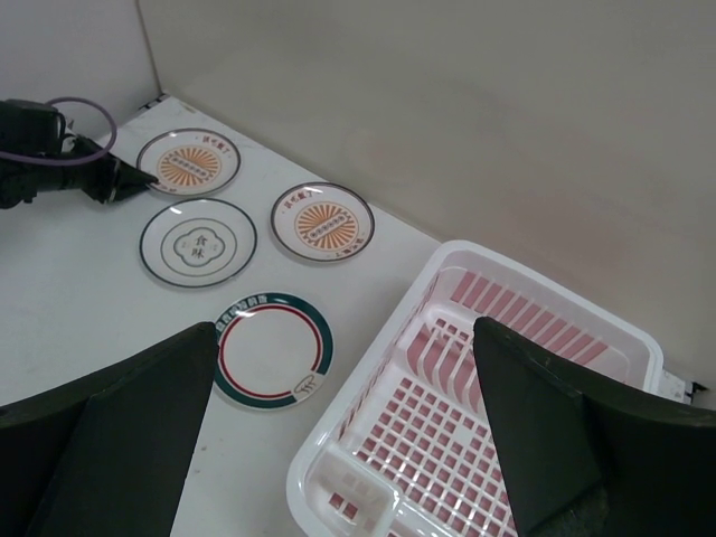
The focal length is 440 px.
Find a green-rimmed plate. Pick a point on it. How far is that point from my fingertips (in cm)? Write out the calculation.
Where the fingertips would meet: pixel (344, 329), depth ≈ 14.9 cm
Green-rimmed plate: pixel (274, 338), depth ≈ 64.2 cm
Ahead = object depth - fingertip depth = 64.2 - 14.9 = 49.3 cm
Right of the fingertips ≈ -11.9 cm
Down from the fingertips ≈ 7.8 cm
Straight-line distance = sqrt(ahead^2 + right^2 + down^2) = sqrt(49.3^2 + (-11.9)^2 + 7.8^2) = 51.3 cm
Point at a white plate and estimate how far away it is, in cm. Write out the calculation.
Position in the image: (197, 243)
Edges: (140, 243), (255, 243)
Span in pixels = 255 - 140 = 115 px
Actual span ≈ 17.8 cm
Depth = focal length * actual span / span in pixels = 440 * 17.8 / 115 = 68.1 cm
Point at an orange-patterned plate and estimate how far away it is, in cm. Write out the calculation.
Position in the image: (321, 220)
Edges: (271, 222), (374, 222)
Span in pixels = 374 - 271 = 103 px
Actual span ≈ 17.8 cm
Depth = focal length * actual span / span in pixels = 440 * 17.8 / 103 = 76.0 cm
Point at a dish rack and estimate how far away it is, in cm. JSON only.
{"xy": [396, 461], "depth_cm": 56.0}
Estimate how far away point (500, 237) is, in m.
0.72
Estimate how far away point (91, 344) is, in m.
0.60
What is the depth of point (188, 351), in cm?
12.4
